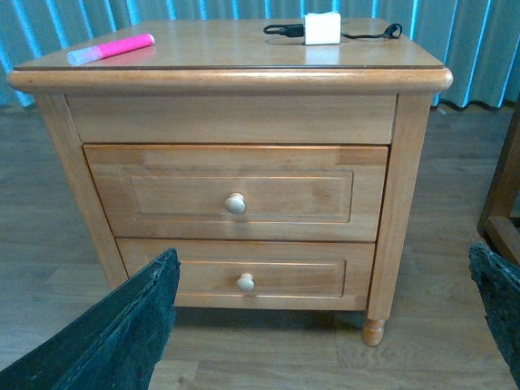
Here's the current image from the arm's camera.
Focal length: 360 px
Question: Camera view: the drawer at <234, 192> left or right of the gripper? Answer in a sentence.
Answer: The drawer at <234, 192> lies to the gripper's left.

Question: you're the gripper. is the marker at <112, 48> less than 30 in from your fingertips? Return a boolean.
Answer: true

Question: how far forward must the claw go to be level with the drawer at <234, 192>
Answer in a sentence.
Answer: To be level with the drawer at <234, 192>, the gripper must still advance 12.5 in.

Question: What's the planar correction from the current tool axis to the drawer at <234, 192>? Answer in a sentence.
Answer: In gripper coordinates, pointing the fingers straight at the drawer at <234, 192> calls for a shift of 3.2 in left and 7.2 in down.

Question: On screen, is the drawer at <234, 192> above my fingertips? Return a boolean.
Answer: True.

